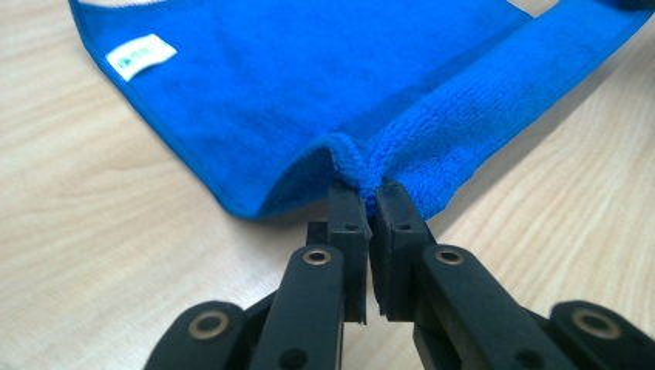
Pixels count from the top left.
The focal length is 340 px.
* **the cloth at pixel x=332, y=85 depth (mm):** 205
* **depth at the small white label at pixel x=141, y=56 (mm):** 197
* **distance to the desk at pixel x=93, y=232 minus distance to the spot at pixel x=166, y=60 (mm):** -55
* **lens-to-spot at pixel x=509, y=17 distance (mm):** 276
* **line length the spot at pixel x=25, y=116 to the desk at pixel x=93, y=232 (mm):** 80
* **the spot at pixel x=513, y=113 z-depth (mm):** 176
